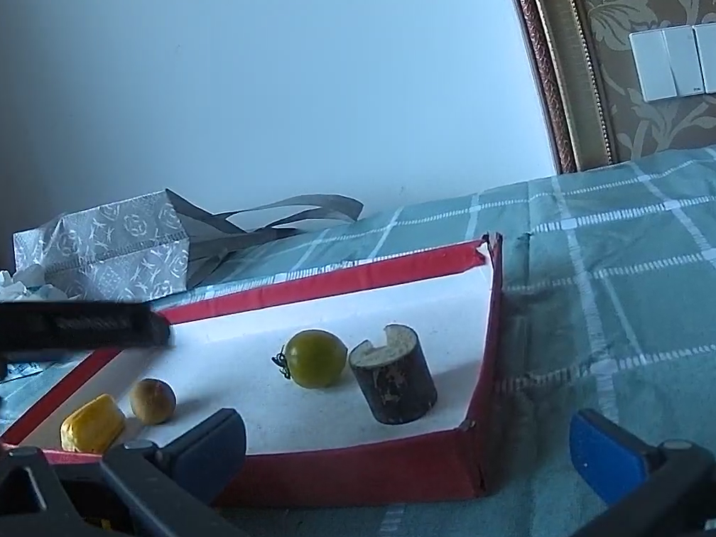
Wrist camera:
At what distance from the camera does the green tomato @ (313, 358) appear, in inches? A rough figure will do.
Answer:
11 inches
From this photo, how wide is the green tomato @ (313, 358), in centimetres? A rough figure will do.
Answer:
3 centimetres
